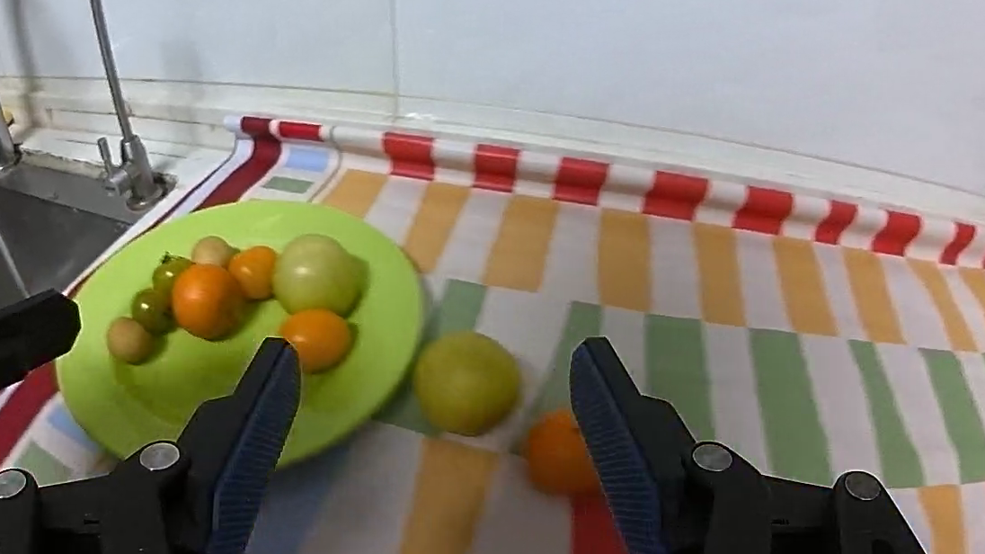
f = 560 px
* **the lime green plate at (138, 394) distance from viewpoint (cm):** 25
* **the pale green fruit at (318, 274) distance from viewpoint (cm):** 29
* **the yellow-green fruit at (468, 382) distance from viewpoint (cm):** 23
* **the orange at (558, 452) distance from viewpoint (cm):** 21
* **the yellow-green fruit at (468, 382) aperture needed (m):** 0.05
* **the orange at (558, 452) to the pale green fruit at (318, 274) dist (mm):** 156
